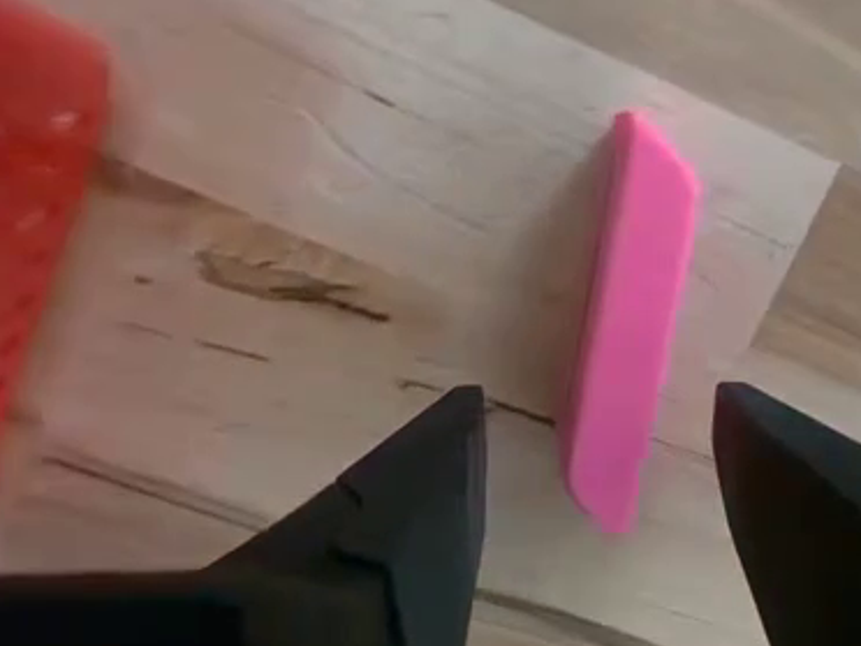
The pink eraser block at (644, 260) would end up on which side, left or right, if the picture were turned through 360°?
Right.
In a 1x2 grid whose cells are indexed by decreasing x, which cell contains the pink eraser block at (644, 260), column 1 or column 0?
Column 0.
